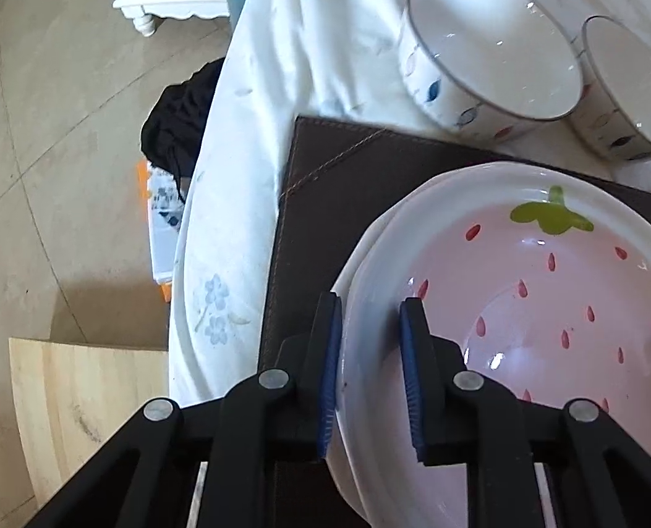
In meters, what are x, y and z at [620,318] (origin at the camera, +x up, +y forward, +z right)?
(-0.030, 0.132, 0.130)

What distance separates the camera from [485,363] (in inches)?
5.26

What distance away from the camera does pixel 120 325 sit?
24.48 inches

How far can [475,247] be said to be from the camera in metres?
0.131

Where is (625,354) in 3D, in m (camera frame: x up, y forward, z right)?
(-0.046, 0.129, 0.131)

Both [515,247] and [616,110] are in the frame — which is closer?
[515,247]

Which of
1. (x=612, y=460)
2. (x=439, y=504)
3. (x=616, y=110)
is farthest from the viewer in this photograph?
(x=616, y=110)

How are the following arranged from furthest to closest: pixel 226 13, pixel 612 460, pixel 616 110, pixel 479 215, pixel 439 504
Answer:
1. pixel 226 13
2. pixel 616 110
3. pixel 479 215
4. pixel 439 504
5. pixel 612 460

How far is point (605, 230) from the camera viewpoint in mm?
131

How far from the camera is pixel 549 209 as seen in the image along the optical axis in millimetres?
134

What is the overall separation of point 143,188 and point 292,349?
0.686m

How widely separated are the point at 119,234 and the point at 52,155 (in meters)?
0.289

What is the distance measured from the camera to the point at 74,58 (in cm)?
71.7

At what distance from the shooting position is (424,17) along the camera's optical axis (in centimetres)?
17.8

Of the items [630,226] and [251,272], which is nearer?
[630,226]

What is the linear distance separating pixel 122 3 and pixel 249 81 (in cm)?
71.7

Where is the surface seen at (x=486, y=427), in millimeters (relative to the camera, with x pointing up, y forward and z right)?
(-33, 64, 30)

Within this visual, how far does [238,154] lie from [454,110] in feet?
0.382

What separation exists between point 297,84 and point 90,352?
1.616 ft

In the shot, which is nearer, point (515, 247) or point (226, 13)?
point (515, 247)

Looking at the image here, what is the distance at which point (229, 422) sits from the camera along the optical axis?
0.227 feet

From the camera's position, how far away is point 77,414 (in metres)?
0.457

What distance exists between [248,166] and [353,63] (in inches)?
3.58
